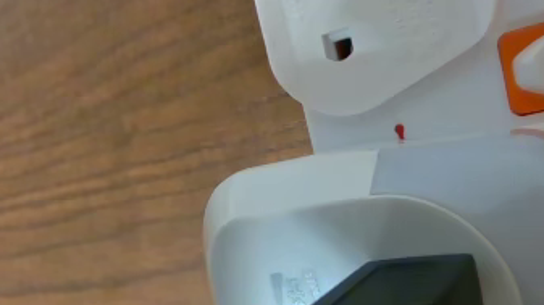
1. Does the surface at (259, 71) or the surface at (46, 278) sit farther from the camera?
The surface at (46, 278).
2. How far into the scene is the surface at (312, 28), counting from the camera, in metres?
0.108m.
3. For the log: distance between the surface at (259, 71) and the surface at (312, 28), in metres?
0.045m.
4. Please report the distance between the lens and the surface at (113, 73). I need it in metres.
0.180m.
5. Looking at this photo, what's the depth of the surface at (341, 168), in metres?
0.084m.
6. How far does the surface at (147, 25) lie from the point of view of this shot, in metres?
0.170m.
